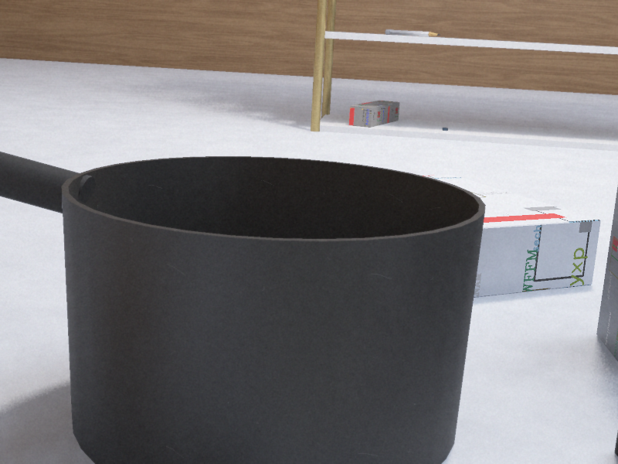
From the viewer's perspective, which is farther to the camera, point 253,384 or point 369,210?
point 369,210

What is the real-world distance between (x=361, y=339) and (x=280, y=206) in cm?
19.1

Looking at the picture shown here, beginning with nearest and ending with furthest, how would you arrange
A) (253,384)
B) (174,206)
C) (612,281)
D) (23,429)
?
(253,384)
(23,429)
(174,206)
(612,281)

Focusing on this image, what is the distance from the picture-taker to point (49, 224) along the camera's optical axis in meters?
0.782

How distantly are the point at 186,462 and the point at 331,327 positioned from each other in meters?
0.082

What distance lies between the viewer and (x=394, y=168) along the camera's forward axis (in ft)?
3.983

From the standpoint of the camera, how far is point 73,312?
1.210 ft

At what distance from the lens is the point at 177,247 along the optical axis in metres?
0.314

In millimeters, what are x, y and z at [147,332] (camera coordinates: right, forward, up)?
(-64, 329, -40)

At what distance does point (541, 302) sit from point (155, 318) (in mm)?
384

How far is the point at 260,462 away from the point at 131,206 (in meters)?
0.184

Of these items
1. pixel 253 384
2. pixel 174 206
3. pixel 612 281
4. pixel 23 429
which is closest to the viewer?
pixel 253 384

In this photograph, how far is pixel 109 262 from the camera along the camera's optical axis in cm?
33.4

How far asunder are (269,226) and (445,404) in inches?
7.00

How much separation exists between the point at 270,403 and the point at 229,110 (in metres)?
1.600

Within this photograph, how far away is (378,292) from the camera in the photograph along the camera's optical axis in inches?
12.76

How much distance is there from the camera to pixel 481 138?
156.6 centimetres

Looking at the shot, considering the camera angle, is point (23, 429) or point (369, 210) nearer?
point (23, 429)

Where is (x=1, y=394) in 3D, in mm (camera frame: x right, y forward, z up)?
(-158, 430, -84)

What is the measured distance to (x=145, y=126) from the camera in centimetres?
153.1

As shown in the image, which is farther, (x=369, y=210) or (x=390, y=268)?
(x=369, y=210)

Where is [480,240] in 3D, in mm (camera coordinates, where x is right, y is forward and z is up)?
(77, 376, -4)

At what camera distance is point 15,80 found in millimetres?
2411
